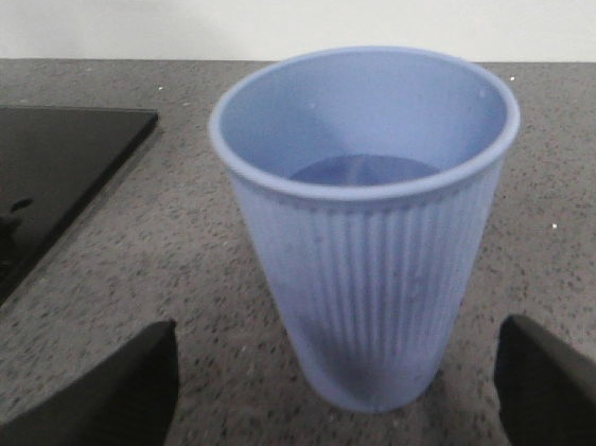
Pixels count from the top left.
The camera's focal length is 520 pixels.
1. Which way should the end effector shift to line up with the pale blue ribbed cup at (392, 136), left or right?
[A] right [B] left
[A]
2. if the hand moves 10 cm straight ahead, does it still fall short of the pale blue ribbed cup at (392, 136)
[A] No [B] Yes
[A]
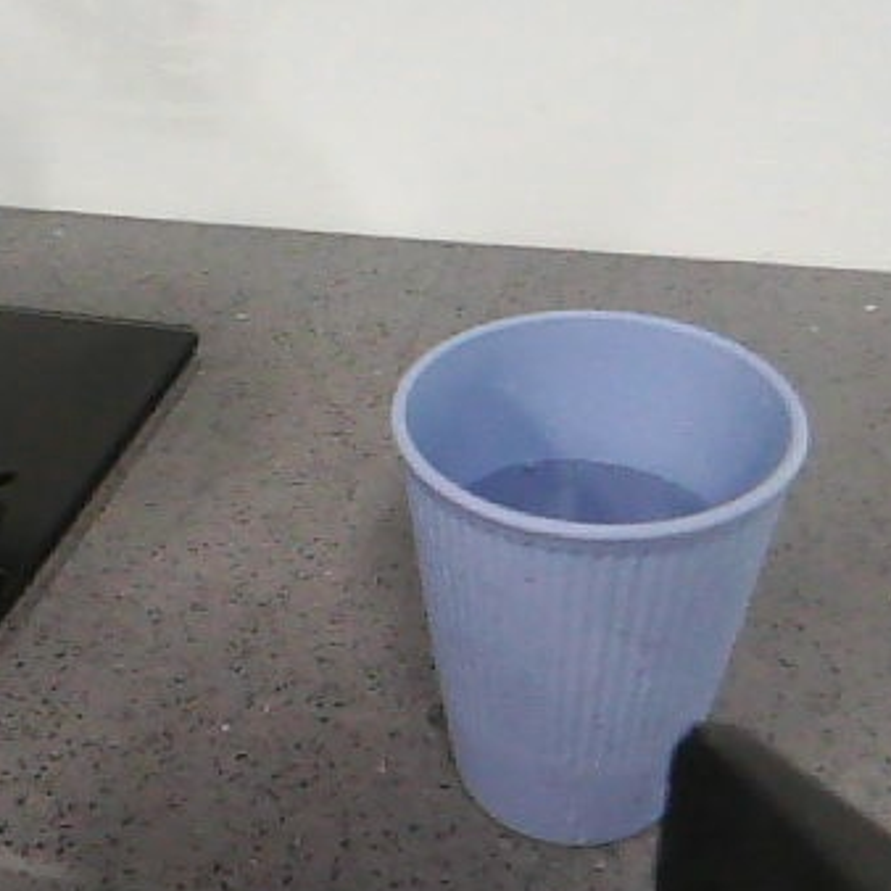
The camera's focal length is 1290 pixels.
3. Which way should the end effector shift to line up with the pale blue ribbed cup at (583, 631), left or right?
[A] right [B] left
[A]
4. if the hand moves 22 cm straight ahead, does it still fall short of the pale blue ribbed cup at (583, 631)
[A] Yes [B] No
[B]
